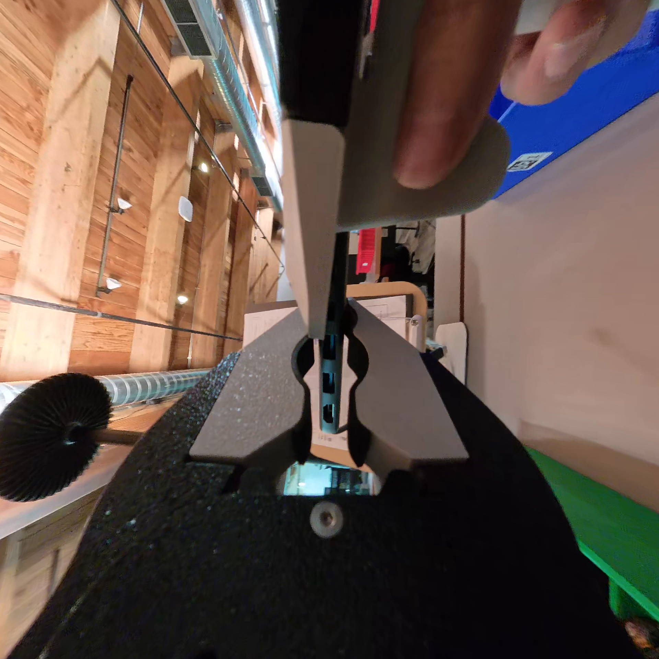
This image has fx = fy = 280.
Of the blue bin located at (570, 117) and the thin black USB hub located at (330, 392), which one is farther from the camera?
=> blue bin
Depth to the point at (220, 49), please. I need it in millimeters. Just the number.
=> 3250
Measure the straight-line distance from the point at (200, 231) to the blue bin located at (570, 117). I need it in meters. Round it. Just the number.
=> 5.23
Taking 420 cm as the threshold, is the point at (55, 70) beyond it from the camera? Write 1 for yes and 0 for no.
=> 0
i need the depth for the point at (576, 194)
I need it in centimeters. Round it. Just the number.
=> 27
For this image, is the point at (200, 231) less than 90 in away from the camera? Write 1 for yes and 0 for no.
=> 0
